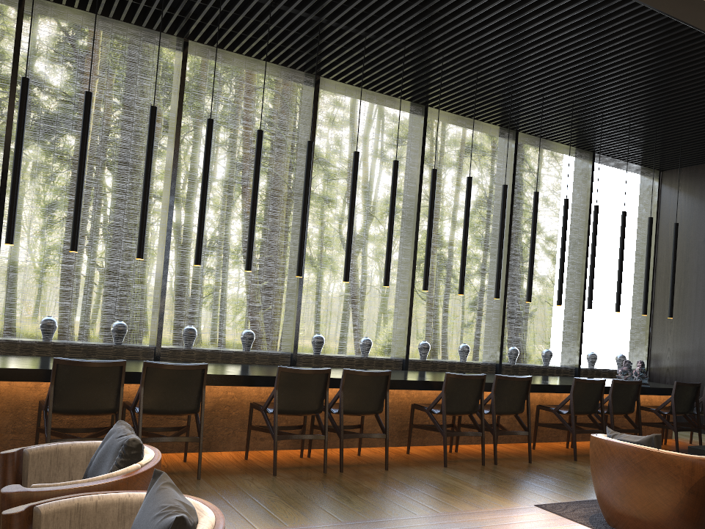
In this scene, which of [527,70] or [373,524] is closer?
[373,524]

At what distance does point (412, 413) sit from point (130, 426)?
12.0 ft

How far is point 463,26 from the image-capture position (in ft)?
19.8

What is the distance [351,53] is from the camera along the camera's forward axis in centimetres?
682

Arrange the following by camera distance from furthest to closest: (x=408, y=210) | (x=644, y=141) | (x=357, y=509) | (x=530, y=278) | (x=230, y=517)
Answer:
(x=644, y=141) → (x=408, y=210) → (x=530, y=278) → (x=357, y=509) → (x=230, y=517)

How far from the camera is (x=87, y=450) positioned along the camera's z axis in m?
2.88

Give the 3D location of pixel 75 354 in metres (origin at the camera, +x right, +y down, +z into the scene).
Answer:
(-2.64, 0.86, 6.17)

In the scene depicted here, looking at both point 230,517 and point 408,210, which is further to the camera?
point 408,210

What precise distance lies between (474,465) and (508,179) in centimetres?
439

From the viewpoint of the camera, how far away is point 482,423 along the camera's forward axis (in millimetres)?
5901

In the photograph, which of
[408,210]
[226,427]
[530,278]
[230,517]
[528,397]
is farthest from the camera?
[408,210]

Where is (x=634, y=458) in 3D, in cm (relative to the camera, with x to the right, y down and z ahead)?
(172, 118, 390)

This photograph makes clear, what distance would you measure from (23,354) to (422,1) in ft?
15.5

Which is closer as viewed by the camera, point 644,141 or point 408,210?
point 408,210

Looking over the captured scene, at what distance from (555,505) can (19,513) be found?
3.78 m

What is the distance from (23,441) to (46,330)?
1530 mm

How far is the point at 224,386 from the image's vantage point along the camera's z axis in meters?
5.56

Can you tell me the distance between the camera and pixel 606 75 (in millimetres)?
6767

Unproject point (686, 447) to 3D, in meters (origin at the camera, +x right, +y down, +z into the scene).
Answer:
(4.08, 2.23, 7.84)

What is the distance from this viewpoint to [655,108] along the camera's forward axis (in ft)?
25.0

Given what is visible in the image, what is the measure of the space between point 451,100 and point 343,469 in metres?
4.66

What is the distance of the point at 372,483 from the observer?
4842 millimetres

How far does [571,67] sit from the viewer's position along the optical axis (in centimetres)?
675
